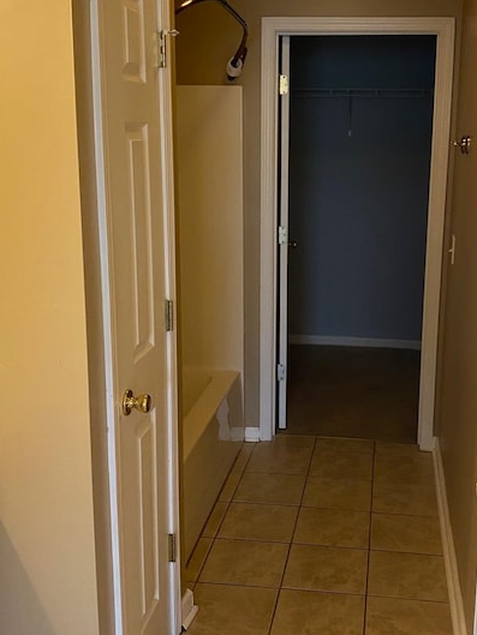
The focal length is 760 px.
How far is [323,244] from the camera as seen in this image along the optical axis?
578 cm

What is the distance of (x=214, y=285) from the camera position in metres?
3.92

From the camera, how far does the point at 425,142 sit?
17.9ft

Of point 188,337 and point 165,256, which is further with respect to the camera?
point 188,337

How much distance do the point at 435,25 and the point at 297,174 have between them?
234 centimetres

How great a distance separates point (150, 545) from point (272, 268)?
6.20 feet

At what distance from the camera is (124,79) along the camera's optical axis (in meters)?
1.86

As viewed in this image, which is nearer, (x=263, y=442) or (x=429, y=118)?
(x=263, y=442)

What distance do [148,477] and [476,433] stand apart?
3.23 feet

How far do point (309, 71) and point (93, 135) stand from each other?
4166 millimetres

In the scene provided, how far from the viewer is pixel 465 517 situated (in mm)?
2453

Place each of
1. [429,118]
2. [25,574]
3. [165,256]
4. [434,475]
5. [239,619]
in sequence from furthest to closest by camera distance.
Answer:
[429,118]
[434,475]
[239,619]
[165,256]
[25,574]

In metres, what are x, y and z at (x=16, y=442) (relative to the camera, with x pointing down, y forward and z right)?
(0.29, 1.82, -0.52)

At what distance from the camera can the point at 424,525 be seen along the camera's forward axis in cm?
320

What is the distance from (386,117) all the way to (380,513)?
3.22m

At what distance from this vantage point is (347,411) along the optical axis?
450cm

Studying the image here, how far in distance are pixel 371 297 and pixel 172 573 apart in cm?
372

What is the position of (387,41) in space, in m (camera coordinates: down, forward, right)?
(-1.96, 5.26, 1.06)

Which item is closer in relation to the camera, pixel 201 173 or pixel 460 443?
pixel 460 443

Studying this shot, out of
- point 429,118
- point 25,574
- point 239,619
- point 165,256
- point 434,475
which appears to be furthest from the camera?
point 429,118

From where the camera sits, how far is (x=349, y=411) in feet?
14.8

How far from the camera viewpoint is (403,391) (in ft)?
15.8

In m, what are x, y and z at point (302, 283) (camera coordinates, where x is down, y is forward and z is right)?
(-0.26, 5.90, 0.50)
